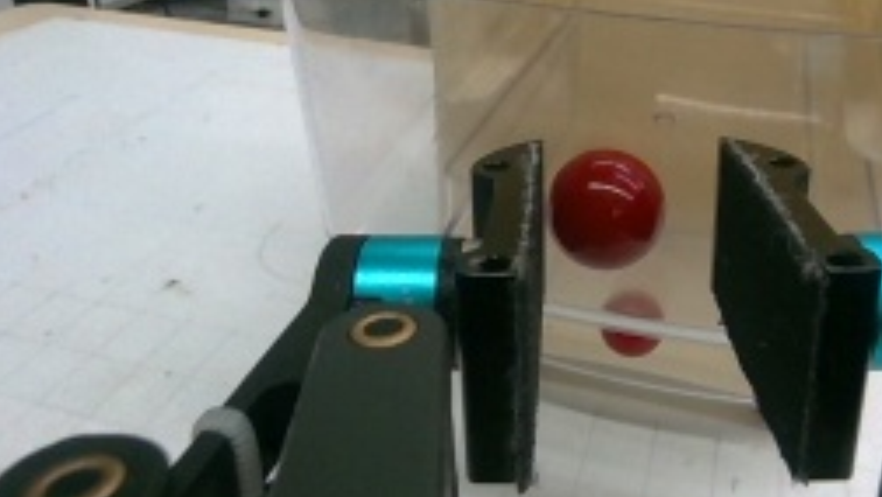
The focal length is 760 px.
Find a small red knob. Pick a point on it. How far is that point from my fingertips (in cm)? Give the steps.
Where the fingertips would meet: pixel (611, 236), depth: about 11.2 cm
Small red knob: pixel (607, 208), depth: about 11.7 cm
Forward = object depth - fingertip depth = 11.7 - 11.2 = 0.5 cm
Right of the fingertips: about 0.0 cm
Down from the fingertips: about -0.4 cm
Distance = sqrt(forward^2 + right^2 + down^2) = sqrt(0.5^2 + 0.0^2 + (-0.4)^2) = 0.6 cm
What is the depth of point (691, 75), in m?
0.11
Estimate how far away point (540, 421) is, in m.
0.24
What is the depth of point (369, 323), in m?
0.07
